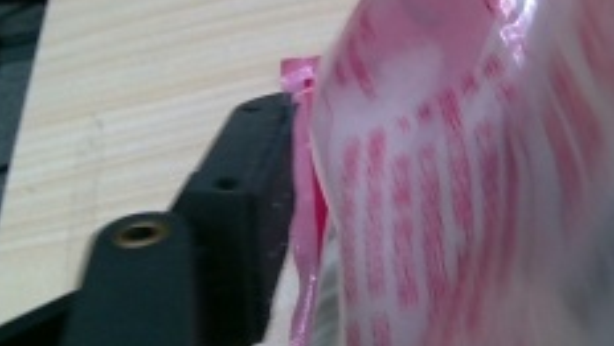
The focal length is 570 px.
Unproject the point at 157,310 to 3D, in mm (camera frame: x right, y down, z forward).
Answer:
(-15, 14, 63)

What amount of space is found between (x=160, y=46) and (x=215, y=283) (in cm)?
18.2

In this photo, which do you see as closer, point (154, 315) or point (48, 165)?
point (154, 315)

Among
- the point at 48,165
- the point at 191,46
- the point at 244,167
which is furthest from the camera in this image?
the point at 191,46

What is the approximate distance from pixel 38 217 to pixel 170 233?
0.147 m

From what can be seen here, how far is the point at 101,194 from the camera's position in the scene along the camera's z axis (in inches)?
7.96

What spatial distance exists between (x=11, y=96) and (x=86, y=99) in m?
1.112

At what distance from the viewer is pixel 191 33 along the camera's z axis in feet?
0.796

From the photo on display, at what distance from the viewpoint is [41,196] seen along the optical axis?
20.8 centimetres

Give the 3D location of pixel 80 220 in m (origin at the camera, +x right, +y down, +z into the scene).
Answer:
(-0.073, 0.015, 0.198)

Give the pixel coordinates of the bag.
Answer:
(551, 170)

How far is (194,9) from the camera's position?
252 millimetres

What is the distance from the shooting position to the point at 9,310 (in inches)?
7.26

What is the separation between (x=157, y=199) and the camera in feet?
0.643

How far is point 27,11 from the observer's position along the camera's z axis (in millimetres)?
1372

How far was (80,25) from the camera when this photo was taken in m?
0.262

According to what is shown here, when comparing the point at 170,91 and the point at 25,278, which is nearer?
the point at 25,278

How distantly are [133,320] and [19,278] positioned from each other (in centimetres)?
14.7
